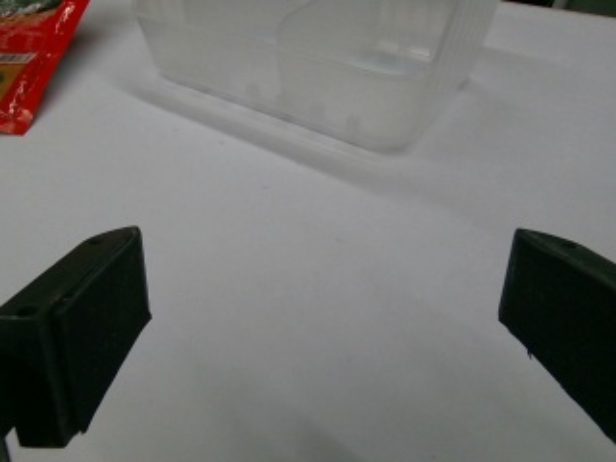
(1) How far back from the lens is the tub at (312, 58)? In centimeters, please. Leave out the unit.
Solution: 22.3
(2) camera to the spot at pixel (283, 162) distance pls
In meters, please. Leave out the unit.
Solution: 0.245
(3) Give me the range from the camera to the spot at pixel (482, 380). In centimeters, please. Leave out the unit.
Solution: 15.7
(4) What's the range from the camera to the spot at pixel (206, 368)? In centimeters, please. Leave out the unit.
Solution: 15.9
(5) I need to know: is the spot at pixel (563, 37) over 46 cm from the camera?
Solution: no
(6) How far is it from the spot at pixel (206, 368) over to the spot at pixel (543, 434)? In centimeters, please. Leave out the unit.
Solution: 12.1
